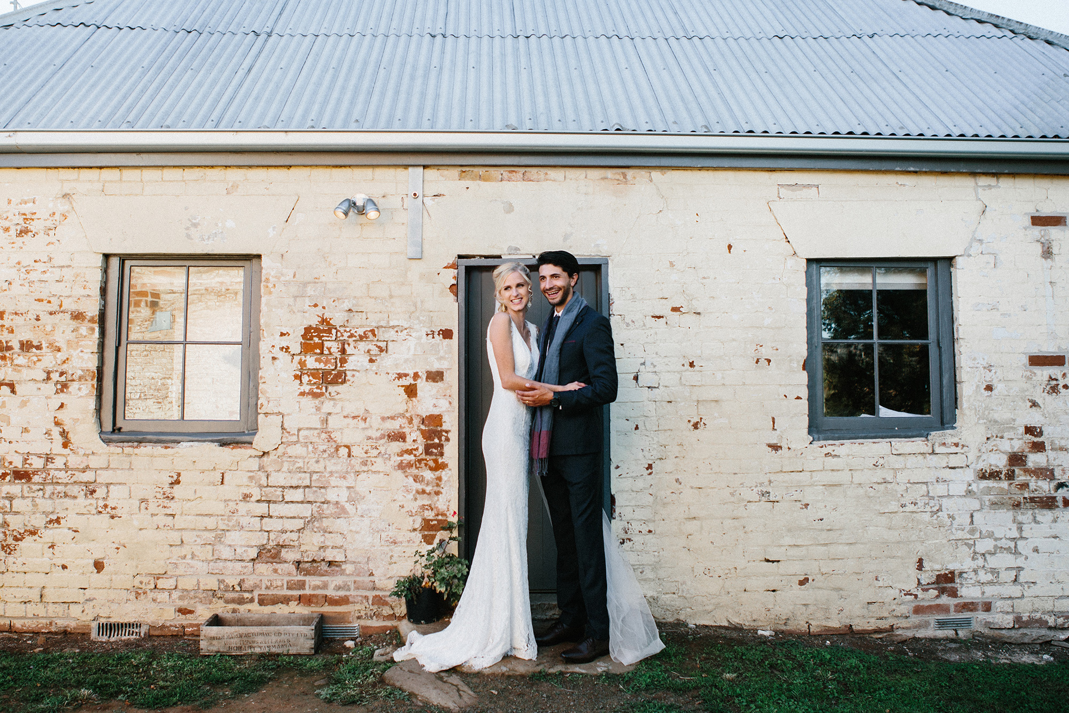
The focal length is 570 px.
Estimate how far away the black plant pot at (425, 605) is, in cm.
343.4
